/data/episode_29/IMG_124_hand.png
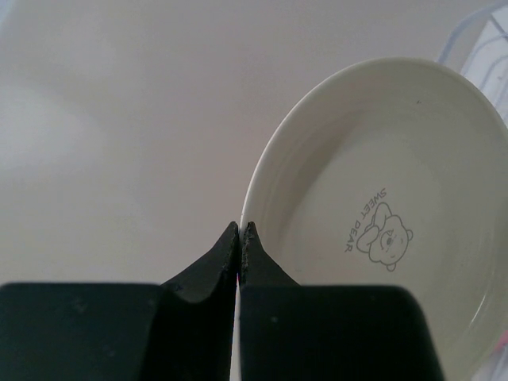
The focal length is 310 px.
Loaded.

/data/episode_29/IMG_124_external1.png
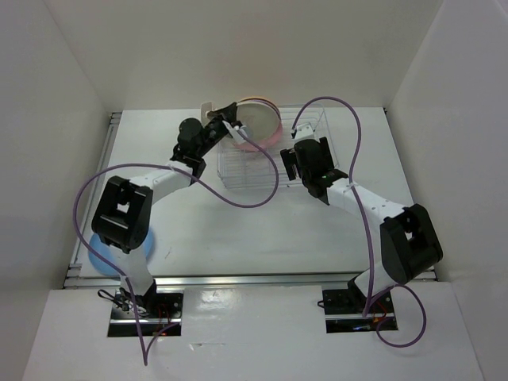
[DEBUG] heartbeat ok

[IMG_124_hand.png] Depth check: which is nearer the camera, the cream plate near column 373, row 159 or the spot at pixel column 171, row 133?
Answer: cream plate near column 373, row 159
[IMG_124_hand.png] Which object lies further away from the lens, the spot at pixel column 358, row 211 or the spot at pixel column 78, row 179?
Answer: spot at pixel column 78, row 179
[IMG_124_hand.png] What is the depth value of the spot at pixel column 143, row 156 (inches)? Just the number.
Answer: 14.9
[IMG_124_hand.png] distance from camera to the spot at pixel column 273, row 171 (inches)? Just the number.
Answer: 6.1
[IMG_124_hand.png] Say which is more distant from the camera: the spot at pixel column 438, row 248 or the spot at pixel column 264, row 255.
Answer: spot at pixel column 438, row 248
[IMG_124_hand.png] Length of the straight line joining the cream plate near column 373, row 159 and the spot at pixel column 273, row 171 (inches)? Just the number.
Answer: 2.5
